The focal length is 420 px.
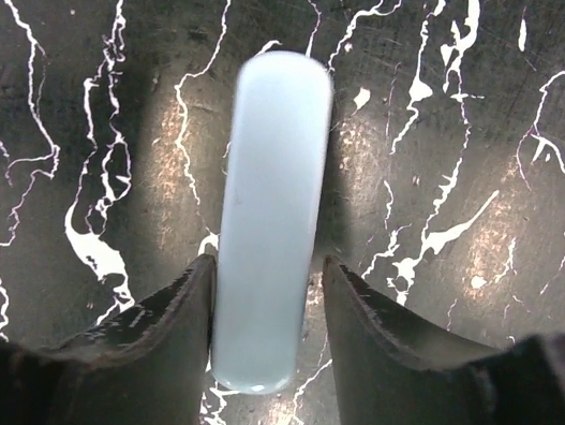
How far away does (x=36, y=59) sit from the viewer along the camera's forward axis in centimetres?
15.0

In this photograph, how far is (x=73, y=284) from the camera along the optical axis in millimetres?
175

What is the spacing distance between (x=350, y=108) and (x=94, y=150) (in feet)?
0.32

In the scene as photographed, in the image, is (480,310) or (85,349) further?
(480,310)

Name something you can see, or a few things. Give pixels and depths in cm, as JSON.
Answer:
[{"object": "light-blue stapler", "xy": [272, 209], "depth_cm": 12.9}]

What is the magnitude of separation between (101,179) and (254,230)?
0.239 feet

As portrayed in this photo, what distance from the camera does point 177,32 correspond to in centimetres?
14.8

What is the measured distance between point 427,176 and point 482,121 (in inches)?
1.11

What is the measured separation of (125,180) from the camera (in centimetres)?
16.3

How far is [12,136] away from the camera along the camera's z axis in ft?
0.52

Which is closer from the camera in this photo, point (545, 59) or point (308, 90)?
point (308, 90)

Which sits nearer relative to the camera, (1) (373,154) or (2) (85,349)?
(2) (85,349)

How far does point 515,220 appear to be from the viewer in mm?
168

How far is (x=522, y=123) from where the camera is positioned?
0.16 meters

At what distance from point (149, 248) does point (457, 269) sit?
127mm

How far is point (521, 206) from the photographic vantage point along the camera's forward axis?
0.17 m

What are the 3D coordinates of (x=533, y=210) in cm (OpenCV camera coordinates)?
(10.0, -0.1, 16.7)

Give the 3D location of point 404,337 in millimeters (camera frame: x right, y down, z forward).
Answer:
(23, 23, 78)
